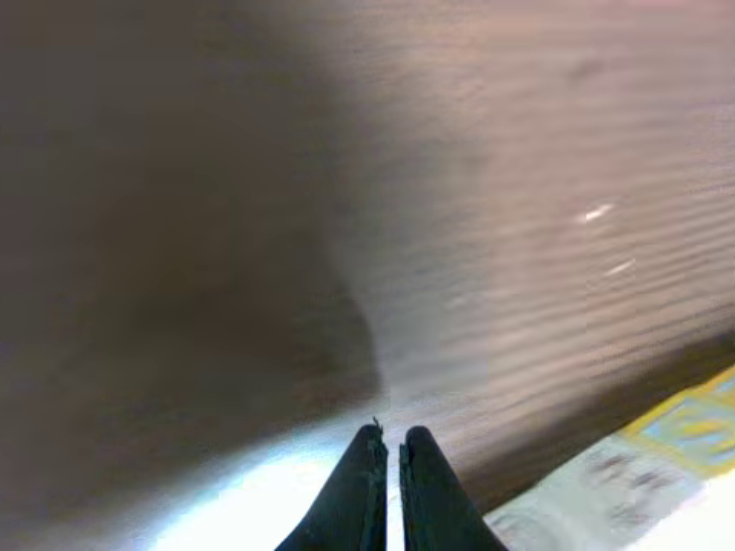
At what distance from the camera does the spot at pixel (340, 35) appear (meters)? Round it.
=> 0.10 m
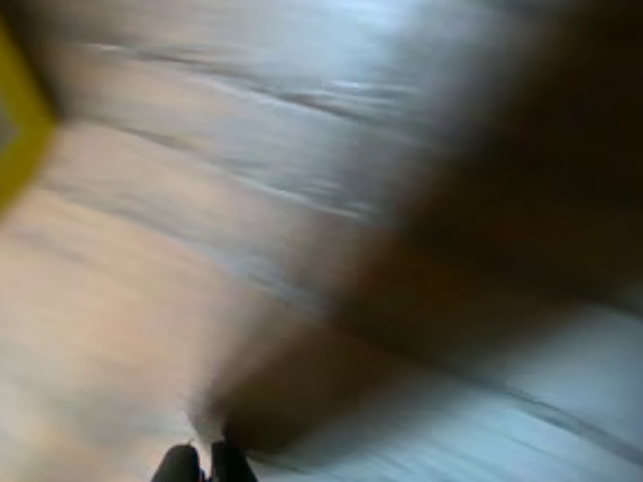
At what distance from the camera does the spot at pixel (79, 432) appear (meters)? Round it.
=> 0.11 m
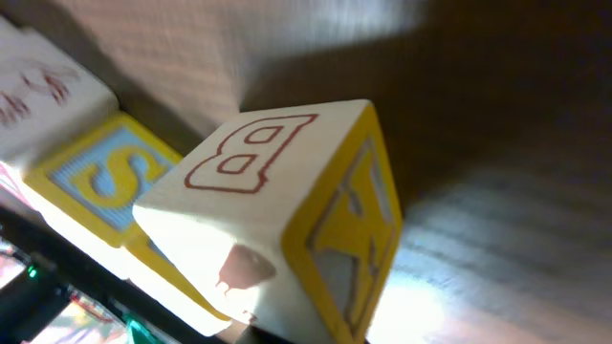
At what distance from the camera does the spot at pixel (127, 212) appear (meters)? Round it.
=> 0.08 m
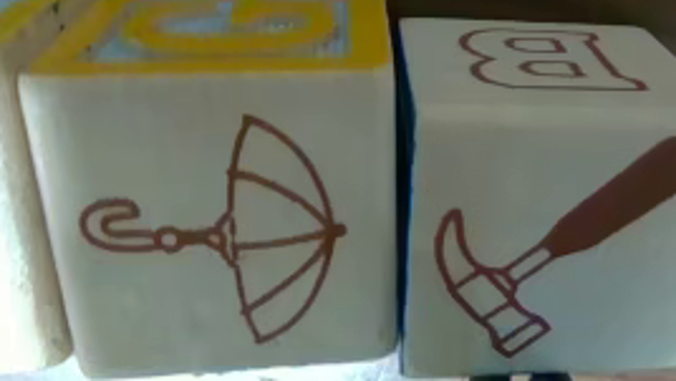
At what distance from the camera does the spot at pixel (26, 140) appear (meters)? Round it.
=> 0.07 m
